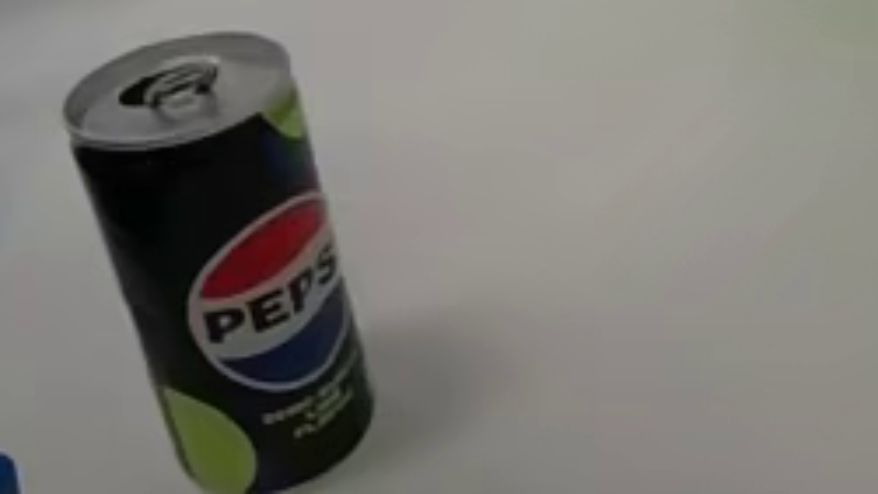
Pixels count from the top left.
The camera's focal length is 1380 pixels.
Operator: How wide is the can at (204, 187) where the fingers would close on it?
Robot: About 4.8 centimetres.
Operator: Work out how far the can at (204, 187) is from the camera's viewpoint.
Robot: About 29.5 centimetres.
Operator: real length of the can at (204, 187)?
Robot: About 11.1 centimetres.
